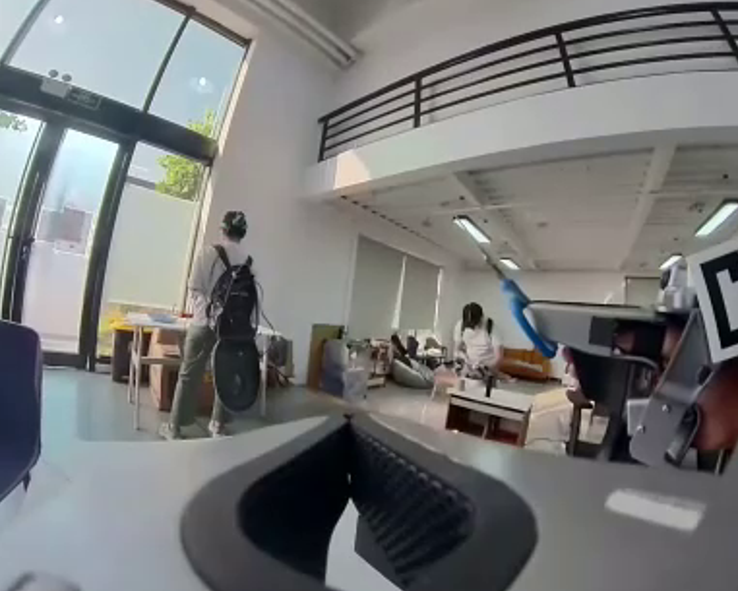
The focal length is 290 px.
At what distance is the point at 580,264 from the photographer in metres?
5.109

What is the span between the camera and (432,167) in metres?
2.536

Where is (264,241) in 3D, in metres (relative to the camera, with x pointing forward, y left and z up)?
(3.343, 1.255, 0.647)

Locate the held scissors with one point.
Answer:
[522,312]

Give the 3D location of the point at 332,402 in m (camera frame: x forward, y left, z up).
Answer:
(3.458, 0.436, -1.302)

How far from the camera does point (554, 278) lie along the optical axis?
543.1 cm

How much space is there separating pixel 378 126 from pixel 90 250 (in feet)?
11.232

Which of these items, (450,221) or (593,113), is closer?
(593,113)

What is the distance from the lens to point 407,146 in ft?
8.721

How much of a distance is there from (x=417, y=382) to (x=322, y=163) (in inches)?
156.12

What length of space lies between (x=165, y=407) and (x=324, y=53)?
4895mm

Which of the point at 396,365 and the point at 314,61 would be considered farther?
the point at 396,365

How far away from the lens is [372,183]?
3014 mm

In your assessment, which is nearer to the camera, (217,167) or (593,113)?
(593,113)

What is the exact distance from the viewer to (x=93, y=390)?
1861 millimetres

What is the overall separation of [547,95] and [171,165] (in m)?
3.683

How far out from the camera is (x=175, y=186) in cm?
268.9

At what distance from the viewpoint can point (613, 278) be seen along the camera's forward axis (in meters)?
4.781
